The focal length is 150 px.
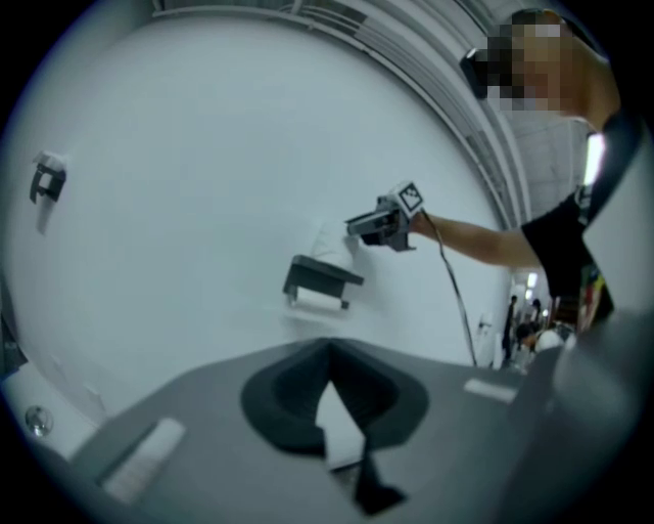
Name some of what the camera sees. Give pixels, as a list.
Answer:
- holder (319, 276)

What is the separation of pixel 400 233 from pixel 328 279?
0.224m

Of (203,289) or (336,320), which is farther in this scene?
(336,320)

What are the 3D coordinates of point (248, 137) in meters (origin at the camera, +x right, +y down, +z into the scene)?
(-0.232, -0.360, 0.347)

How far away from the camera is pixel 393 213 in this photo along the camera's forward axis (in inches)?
12.26

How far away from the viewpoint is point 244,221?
35.2cm

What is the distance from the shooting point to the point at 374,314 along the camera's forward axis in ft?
1.646

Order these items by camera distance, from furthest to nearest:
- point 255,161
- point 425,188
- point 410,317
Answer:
point 425,188 → point 410,317 → point 255,161

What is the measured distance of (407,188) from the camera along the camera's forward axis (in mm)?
290

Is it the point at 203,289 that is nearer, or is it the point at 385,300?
the point at 203,289

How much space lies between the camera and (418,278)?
23.46 inches

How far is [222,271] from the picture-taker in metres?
0.329

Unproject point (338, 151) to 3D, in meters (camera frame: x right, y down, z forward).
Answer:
(0.035, -0.372, 0.460)

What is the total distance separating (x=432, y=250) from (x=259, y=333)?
76.6 cm

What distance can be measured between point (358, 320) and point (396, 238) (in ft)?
0.942

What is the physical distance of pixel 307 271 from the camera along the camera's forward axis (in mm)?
406

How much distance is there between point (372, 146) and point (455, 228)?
0.461m

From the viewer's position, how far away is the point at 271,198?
378 mm
